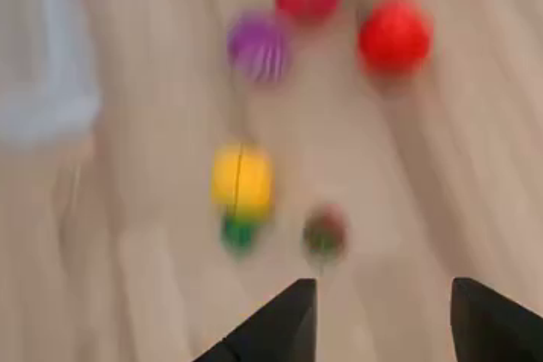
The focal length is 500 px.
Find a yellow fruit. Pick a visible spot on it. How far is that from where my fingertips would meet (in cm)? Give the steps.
Where the fingertips would meet: pixel (392, 298), depth ≈ 10.9 cm
Yellow fruit: pixel (242, 163), depth ≈ 37.3 cm
Forward = object depth - fingertip depth = 37.3 - 10.9 = 26.4 cm
Right of the fingertips ≈ -8.8 cm
Down from the fingertips ≈ -5.7 cm
Straight-line distance = sqrt(forward^2 + right^2 + down^2) = sqrt(26.4^2 + (-8.8)^2 + (-5.7)^2) = 28.4 cm
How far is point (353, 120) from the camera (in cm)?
42.2
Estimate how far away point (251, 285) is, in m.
0.395
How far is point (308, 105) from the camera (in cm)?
42.9
